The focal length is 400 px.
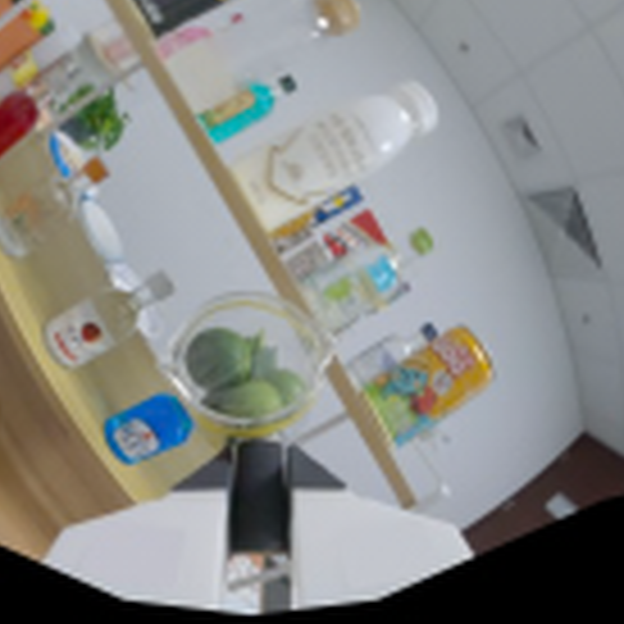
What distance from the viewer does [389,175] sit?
2.049 metres

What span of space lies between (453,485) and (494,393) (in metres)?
0.692

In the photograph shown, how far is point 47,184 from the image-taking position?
215 millimetres

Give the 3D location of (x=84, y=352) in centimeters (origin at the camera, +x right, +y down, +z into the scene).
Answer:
(-15.0, 3.2, 23.6)

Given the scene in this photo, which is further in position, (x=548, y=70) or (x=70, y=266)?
(x=548, y=70)

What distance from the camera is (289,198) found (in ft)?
0.766

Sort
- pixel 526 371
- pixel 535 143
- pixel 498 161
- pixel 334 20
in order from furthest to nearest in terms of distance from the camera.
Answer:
1. pixel 526 371
2. pixel 498 161
3. pixel 535 143
4. pixel 334 20

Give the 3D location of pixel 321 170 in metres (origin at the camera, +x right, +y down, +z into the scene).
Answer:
(0.007, -0.085, 0.231)

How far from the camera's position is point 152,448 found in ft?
0.813

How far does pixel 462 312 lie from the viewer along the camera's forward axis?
2239 millimetres

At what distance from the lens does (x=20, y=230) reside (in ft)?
0.702

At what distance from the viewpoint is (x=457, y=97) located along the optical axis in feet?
6.669

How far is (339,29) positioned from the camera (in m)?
0.231

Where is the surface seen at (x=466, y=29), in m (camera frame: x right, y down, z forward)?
(0.887, -1.409, 1.570)

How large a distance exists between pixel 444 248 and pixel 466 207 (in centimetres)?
28.5

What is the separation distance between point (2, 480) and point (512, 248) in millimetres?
2547

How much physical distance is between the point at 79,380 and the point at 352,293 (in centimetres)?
20.2

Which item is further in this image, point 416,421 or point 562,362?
point 562,362

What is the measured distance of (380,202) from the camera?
6.781 ft

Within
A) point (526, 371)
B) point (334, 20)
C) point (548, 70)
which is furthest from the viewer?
point (526, 371)

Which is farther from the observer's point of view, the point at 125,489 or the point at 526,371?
the point at 526,371

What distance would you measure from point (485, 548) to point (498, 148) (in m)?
2.774

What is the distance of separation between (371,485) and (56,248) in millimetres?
2446
